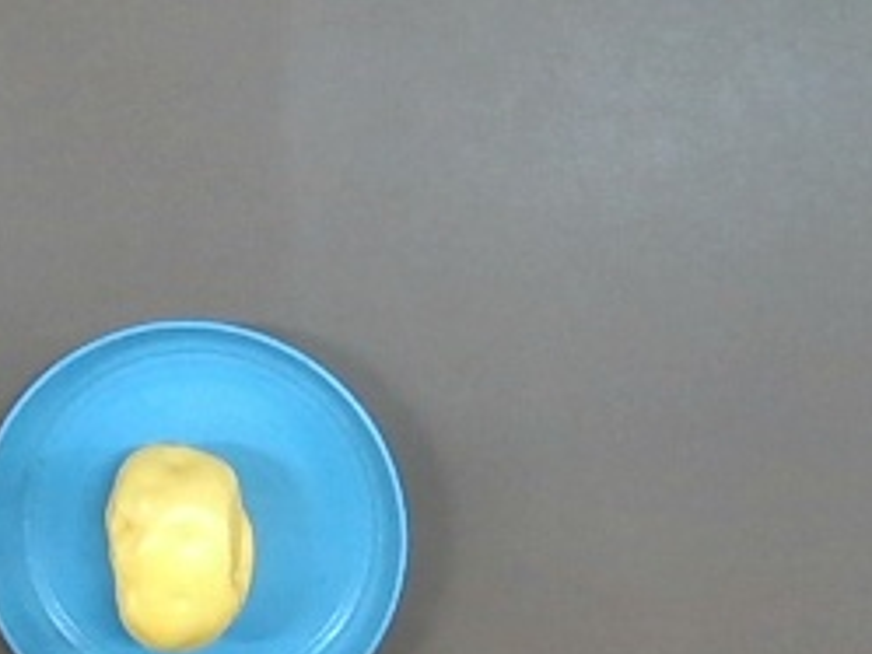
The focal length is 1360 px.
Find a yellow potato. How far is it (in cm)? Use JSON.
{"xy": [183, 540], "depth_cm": 58.3}
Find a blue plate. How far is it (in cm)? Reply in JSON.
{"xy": [236, 393], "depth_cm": 62.6}
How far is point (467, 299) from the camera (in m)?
0.623
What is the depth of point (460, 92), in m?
0.609
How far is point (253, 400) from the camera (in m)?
0.625
